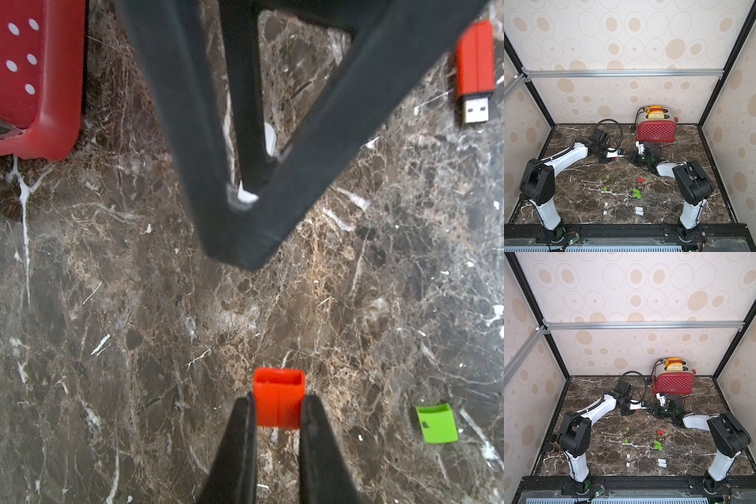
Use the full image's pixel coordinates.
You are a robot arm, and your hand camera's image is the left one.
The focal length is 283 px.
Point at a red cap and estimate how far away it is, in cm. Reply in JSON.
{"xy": [279, 386], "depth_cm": 9.0}
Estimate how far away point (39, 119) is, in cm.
21.5
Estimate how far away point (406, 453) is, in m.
0.173
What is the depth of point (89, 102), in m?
0.251
